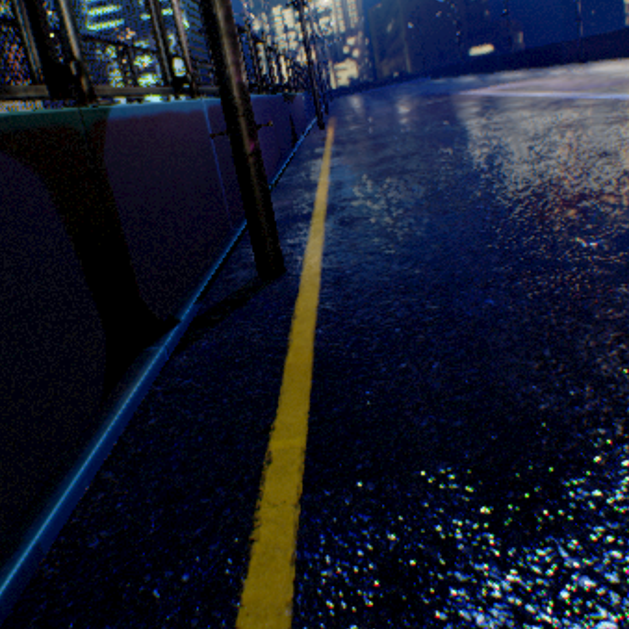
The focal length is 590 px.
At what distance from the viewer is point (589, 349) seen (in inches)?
98.3

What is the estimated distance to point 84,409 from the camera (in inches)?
98.0

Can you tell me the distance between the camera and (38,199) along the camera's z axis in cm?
228

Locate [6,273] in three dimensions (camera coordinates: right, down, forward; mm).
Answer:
(-1087, -151, 2031)

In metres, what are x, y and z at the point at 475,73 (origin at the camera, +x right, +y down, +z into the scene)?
(14.99, -22.73, 53.73)

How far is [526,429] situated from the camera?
2080mm

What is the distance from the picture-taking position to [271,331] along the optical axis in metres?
3.29

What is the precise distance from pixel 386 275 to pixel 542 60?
38.7 m

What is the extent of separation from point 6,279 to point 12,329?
18 cm

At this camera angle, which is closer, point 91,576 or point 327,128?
point 91,576

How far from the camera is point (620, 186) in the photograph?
487 centimetres

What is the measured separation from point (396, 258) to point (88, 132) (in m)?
2.20

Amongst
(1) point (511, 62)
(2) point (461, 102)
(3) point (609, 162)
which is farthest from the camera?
(1) point (511, 62)

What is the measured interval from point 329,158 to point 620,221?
7330mm

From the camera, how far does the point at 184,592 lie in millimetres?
1674

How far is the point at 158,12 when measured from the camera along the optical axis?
5110mm

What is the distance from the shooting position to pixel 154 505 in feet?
6.69

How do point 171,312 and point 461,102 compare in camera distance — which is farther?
point 461,102

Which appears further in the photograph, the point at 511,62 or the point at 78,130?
the point at 511,62

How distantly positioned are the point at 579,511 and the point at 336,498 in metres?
0.67

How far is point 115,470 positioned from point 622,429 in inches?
68.8

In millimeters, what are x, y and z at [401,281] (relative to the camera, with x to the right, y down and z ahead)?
(525, -228, 3676)

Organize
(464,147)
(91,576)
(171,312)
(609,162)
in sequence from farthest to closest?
(464,147)
(609,162)
(171,312)
(91,576)
